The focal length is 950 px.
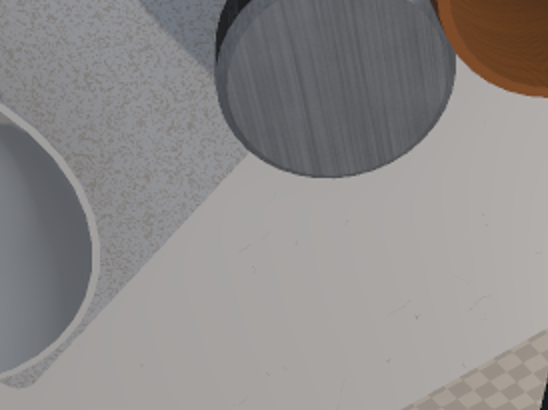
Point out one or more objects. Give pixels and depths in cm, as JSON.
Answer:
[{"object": "can", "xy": [331, 59], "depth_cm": 32.7}]

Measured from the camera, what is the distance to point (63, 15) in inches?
13.75

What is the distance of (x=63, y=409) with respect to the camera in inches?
18.71

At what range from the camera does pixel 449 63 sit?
1.089 ft

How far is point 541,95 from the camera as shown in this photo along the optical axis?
253mm
